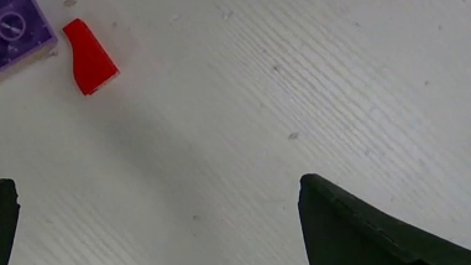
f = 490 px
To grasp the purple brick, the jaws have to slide left.
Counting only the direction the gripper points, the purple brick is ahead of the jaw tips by 9.5 centimetres.
